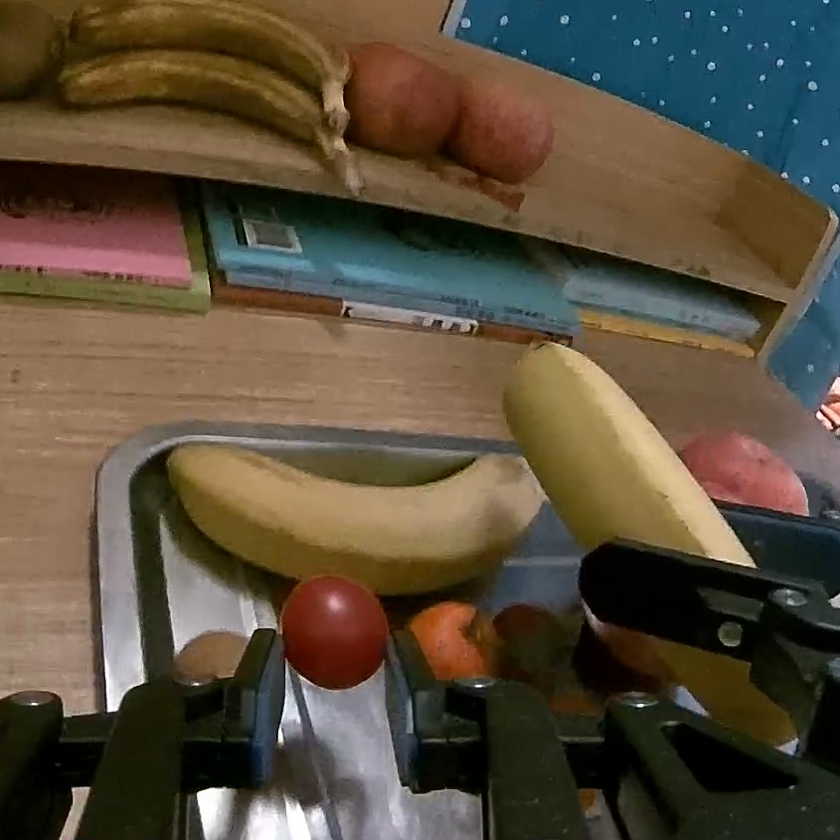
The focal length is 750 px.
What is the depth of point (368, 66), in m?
0.353
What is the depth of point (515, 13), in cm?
41.8
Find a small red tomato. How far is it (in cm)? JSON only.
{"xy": [334, 623], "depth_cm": 15.4}
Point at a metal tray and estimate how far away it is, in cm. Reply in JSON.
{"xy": [334, 794], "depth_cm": 17.7}
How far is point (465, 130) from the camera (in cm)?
39.1
